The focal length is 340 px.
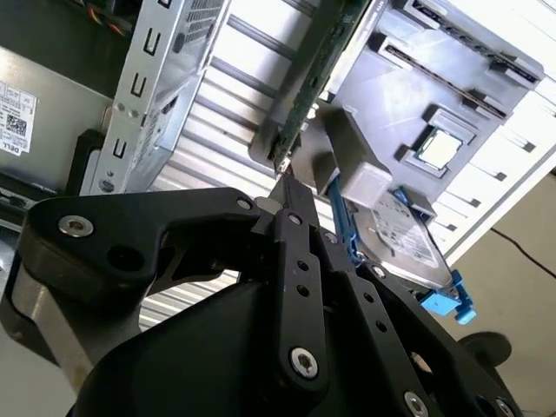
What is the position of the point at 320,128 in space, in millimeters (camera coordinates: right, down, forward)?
(43, -80, 346)

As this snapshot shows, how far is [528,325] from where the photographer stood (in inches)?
68.58

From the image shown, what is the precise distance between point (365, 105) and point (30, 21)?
0.884 ft

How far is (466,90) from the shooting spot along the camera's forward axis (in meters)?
0.33

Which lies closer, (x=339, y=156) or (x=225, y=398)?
(x=225, y=398)

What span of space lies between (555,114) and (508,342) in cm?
187.0

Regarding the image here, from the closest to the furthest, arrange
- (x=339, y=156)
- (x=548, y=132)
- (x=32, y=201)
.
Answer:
(x=32, y=201), (x=339, y=156), (x=548, y=132)

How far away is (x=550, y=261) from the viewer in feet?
4.96

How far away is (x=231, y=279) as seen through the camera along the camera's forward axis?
46.8 centimetres

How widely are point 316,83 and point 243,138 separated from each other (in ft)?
0.38

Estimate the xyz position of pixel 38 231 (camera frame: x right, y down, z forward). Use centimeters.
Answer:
(-4.5, 0.4, 6.4)

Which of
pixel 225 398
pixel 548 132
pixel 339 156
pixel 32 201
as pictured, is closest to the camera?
pixel 225 398

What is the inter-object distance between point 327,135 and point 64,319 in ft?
1.03

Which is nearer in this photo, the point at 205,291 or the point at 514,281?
the point at 205,291

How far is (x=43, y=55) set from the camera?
188mm

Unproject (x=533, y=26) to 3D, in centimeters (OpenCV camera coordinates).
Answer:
(22.9, -16.2, 30.4)

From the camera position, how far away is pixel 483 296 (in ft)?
5.35

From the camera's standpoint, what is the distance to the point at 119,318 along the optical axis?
6.9cm

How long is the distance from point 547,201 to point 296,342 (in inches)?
65.84

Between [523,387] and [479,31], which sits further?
[523,387]

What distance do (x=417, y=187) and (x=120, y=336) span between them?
14.55 inches

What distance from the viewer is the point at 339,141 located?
0.30m

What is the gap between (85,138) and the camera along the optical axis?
0.612ft
